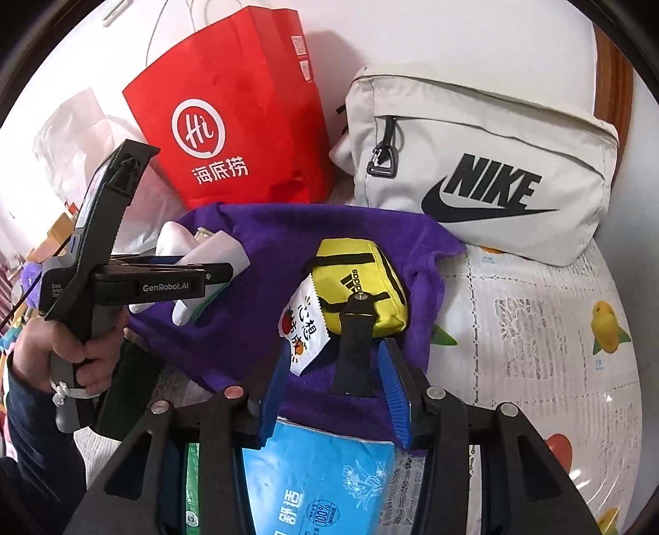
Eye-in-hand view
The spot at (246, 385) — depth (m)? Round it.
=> It's 0.08 m away.
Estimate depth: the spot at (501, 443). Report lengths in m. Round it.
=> About 0.05 m.
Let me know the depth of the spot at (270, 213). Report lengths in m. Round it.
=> 0.30 m from the camera.
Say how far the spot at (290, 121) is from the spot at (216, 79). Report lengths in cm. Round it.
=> Looks like 10 cm.
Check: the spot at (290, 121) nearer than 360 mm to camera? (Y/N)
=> Y.
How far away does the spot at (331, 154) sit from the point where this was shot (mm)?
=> 282 mm or so.
